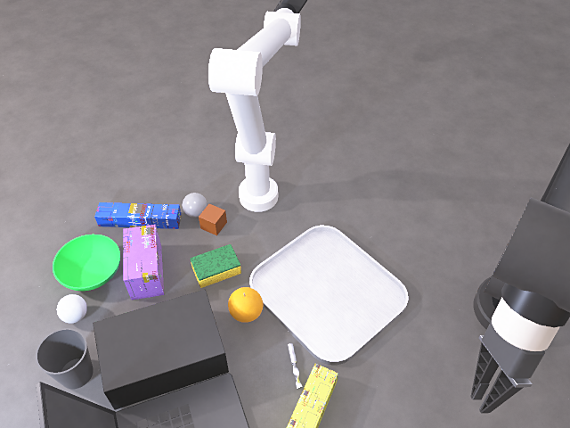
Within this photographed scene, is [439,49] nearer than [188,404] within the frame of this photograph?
No

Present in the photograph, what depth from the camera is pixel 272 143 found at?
1.223 m

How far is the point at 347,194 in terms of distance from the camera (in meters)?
1.376

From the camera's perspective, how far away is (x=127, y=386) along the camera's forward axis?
0.995 meters

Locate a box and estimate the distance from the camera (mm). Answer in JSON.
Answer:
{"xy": [138, 215], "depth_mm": 1289}

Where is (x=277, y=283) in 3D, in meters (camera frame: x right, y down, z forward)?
(-0.016, 0.148, 1.212)

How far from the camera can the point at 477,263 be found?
124.8 cm

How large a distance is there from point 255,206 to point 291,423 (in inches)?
20.16

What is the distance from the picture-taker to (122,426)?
39.87 inches

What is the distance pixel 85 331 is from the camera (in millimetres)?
1146

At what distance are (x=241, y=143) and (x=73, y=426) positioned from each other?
0.613 m

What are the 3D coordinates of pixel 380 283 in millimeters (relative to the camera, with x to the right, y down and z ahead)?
(202, 148, 1211)

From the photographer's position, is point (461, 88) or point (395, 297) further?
point (461, 88)

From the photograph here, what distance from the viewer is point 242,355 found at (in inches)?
43.77

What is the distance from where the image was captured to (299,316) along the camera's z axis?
3.811 ft

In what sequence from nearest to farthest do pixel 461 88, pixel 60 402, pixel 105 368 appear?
pixel 60 402, pixel 105 368, pixel 461 88

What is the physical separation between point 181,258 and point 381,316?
0.448m

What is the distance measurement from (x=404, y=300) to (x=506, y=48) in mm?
989
